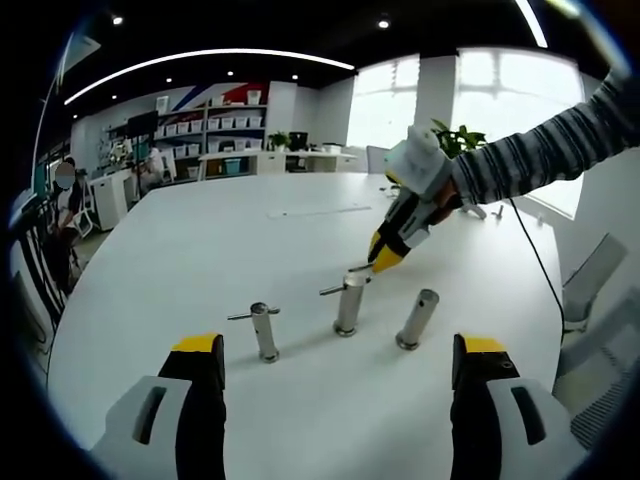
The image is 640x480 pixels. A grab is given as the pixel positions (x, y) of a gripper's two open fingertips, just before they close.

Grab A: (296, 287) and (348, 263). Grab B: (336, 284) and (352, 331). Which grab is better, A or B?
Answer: B

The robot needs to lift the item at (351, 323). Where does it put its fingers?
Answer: [[295, 309], [377, 300]]

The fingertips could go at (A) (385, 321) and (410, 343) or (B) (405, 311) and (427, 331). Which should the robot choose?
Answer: B

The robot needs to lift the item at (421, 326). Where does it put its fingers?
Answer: [[388, 307], [446, 332]]

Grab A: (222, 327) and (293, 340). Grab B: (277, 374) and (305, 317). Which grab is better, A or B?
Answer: A

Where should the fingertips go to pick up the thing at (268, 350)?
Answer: [[251, 352], [275, 315]]

